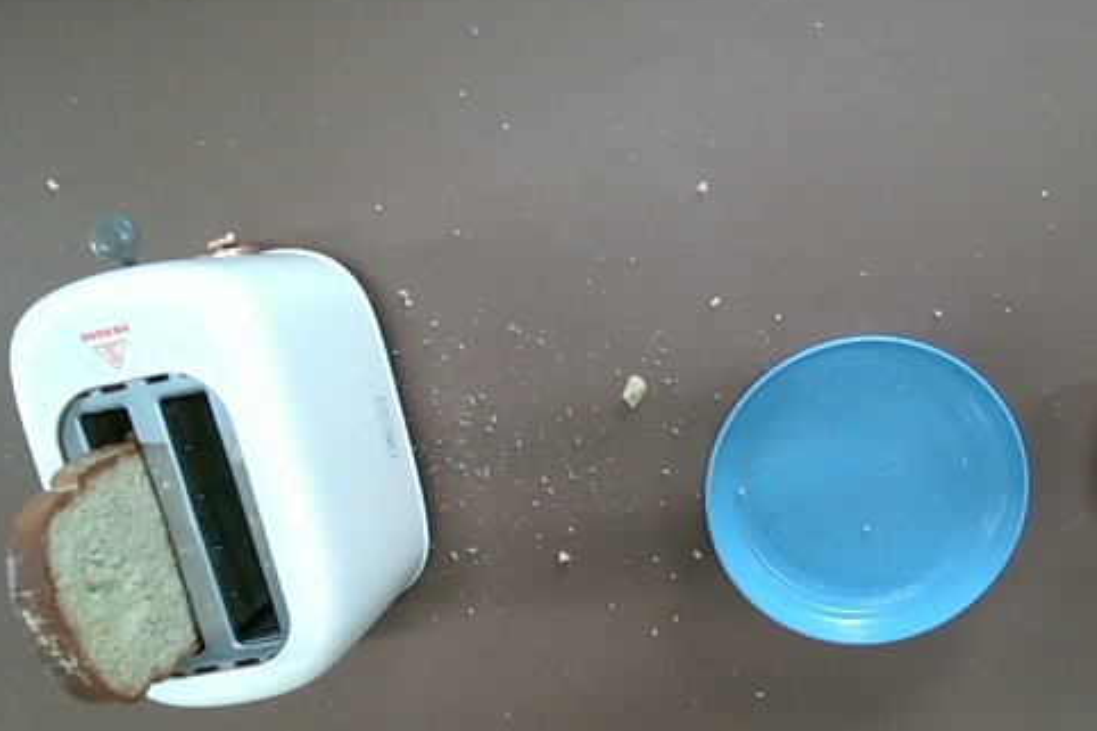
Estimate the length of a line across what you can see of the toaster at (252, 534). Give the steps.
Physical size ≈ 21.3 cm
Edge pixels: (162, 262), (302, 683)
Size in the image = √((302 - 162)² + (683 - 262)²) = 444 px
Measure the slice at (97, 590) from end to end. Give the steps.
Physical size ≈ 10.5 cm
Edge pixels: (58, 472), (134, 699)
Size in the image = √((134 - 58)² + (699 - 472)²) = 239 px
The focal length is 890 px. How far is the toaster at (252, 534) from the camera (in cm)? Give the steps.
Depth = focal length · physical size / size in the image = 890 · 21.3 / 444 = 42.7 cm
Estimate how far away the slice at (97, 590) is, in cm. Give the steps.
Depth = focal length · physical size / size in the image = 890 · 10.5 / 239 = 39.1 cm
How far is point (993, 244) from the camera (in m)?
0.527
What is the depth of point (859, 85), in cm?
51.2
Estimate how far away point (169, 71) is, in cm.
53.2
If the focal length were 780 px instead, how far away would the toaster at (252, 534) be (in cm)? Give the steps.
Depth = focal length · physical size / size in the image = 780 · 21.3 / 444 = 37.4 cm
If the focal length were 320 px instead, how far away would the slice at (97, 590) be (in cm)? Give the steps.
Depth = focal length · physical size / size in the image = 320 · 10.5 / 239 = 14.1 cm
